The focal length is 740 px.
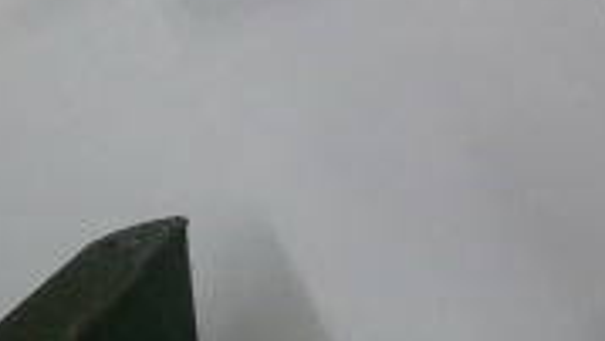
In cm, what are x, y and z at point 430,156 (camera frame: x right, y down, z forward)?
(2.1, -0.2, 11.6)

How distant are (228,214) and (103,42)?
4.4 centimetres

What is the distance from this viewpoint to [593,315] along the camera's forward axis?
3.85 inches

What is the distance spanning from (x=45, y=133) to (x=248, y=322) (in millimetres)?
50

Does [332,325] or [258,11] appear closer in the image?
[332,325]

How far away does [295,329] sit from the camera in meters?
0.104

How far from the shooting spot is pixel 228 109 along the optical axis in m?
0.127

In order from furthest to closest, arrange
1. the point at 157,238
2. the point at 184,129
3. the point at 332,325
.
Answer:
the point at 184,129 > the point at 332,325 > the point at 157,238

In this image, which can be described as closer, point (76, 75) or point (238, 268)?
point (238, 268)

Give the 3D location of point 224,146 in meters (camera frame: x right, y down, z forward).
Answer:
(-0.012, -0.004, 0.123)

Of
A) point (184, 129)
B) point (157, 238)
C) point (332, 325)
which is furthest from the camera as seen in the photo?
point (184, 129)

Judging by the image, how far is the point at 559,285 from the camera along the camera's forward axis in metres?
0.101

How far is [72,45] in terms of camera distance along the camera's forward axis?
13.9cm

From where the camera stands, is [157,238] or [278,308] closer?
[157,238]

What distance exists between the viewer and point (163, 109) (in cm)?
12.9

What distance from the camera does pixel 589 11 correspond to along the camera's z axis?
0.127m

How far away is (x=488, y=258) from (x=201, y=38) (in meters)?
0.065

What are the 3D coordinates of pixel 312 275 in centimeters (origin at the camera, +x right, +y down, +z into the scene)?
(0.2, 1.5, 10.8)

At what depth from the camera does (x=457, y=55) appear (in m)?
0.126

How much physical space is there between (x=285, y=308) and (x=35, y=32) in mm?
73

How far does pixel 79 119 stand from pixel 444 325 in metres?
0.070

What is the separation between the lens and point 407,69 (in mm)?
126

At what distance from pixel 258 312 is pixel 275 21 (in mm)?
55
